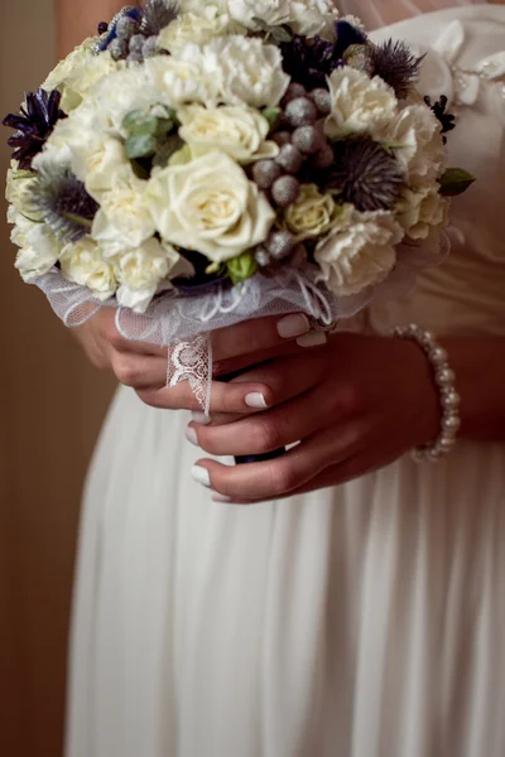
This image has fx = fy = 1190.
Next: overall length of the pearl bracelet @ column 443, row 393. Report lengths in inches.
Tip to tip, the pearl bracelet @ column 443, row 393 measures about 2.9 inches.
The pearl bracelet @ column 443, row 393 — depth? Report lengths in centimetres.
The estimated depth of the pearl bracelet @ column 443, row 393 from the camera is 67.7 centimetres.
